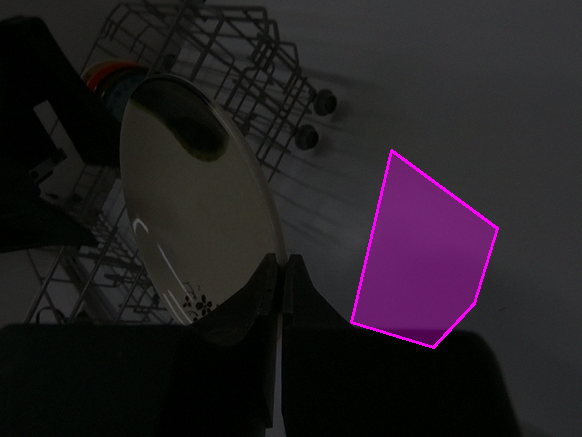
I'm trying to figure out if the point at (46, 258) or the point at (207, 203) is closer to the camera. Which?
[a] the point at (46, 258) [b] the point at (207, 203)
b
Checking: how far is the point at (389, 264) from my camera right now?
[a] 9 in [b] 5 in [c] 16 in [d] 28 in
c
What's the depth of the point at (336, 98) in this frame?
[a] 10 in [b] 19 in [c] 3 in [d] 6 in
b
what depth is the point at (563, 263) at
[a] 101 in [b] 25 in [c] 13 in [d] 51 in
c
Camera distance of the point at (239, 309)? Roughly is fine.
3 in
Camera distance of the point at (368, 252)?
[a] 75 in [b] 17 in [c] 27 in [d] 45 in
b
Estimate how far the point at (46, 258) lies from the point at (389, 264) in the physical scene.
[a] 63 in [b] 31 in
b
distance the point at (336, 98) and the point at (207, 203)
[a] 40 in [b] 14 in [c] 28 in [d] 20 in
b
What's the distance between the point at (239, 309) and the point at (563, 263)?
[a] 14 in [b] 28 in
a
